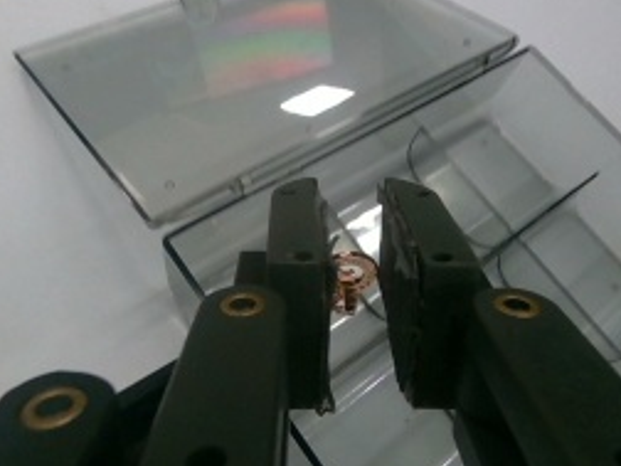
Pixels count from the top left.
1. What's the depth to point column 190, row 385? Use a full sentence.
Point column 190, row 385 appears at a camera distance of 6.1cm.
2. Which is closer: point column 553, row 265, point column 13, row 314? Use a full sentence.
Of point column 553, row 265 and point column 13, row 314, the one in front from the camera's view is point column 13, row 314.
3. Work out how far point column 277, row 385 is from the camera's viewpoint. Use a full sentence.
Point column 277, row 385 appears at a camera distance of 6.1cm.
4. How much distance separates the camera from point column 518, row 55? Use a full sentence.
Looking through the camera, point column 518, row 55 is about 22.8cm away.
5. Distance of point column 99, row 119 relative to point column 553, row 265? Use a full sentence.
Measured point to point, point column 553, row 265 and point column 99, row 119 are 20.6cm apart.
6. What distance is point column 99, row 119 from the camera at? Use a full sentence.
Point column 99, row 119 lies at roughly 22.4cm from the camera.
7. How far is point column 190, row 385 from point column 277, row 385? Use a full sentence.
The straight-line distance between point column 190, row 385 and point column 277, row 385 is 1.0cm.
